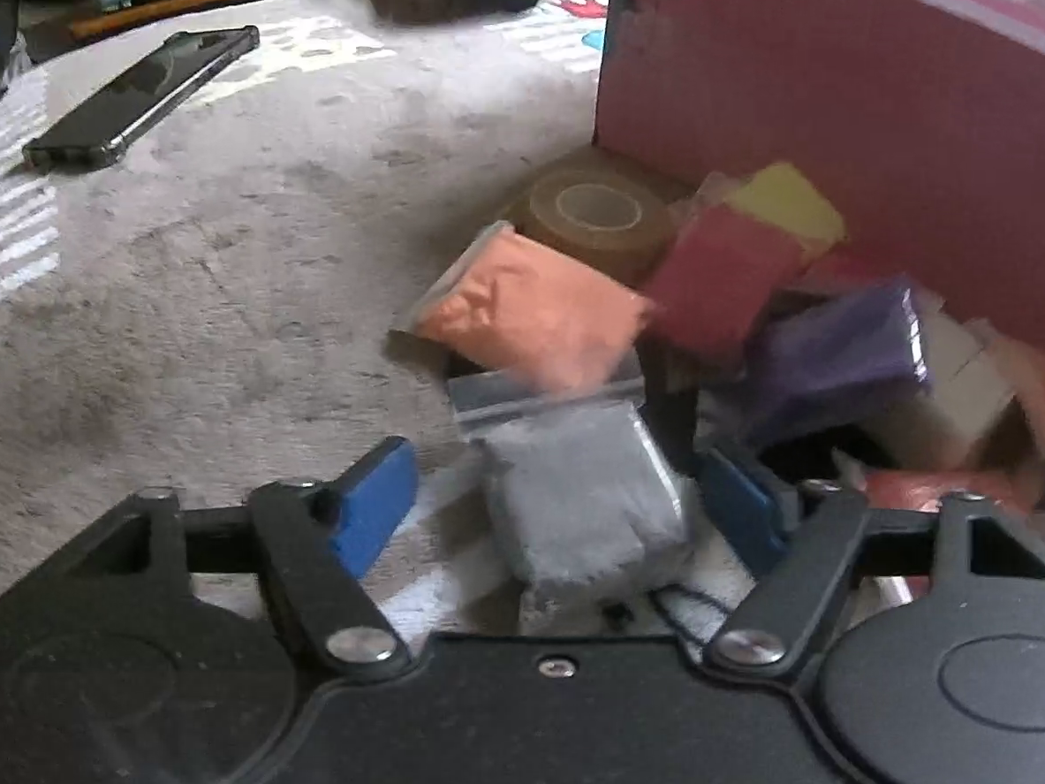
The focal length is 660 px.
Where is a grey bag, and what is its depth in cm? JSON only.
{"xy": [581, 500], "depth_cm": 11.9}
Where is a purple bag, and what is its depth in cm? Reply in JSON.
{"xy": [837, 350], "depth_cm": 15.5}
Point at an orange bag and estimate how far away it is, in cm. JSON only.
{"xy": [528, 306], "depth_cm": 17.8}
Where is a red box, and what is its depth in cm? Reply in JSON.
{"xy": [907, 102], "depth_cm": 19.2}
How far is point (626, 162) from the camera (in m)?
0.284
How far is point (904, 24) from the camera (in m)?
0.181
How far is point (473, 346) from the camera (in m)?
0.176
